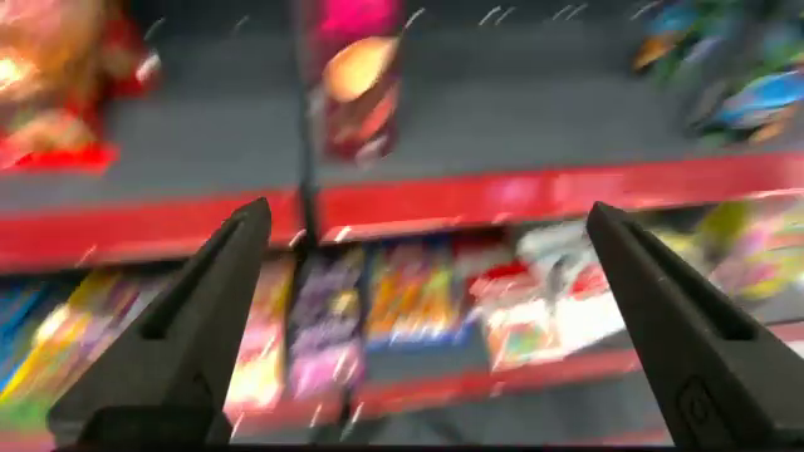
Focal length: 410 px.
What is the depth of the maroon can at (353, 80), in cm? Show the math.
Physical size: about 5.7 cm
Opposite edges: (319, 80), (398, 80)
Apparent size = 398 - 319 = 79 px
Depth = focal length * physical size / apparent size = 410 * 5.7 / 79 = 29.6 cm
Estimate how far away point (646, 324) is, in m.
0.097
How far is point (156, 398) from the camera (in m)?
0.065
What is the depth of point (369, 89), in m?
0.287
